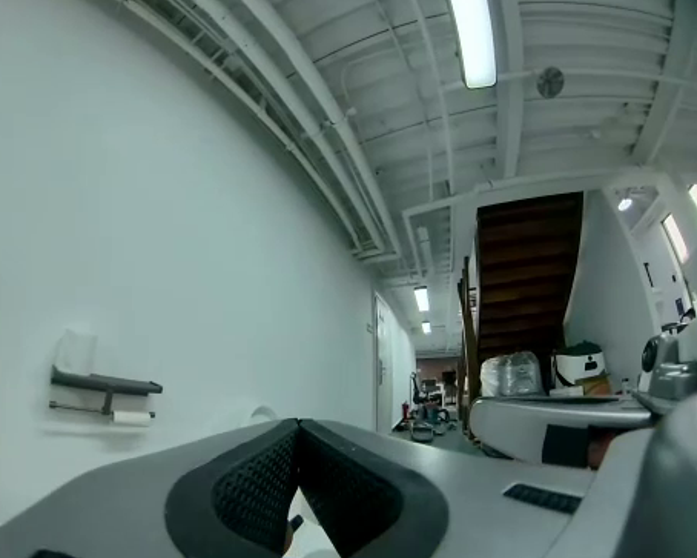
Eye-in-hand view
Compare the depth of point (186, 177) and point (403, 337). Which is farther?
point (403, 337)
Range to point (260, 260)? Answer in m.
about 1.20 meters
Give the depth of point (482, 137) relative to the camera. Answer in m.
about 1.90 meters
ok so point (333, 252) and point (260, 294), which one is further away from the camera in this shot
point (333, 252)
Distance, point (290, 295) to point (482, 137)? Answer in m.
about 2.16 meters
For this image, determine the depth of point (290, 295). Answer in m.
about 1.43 meters
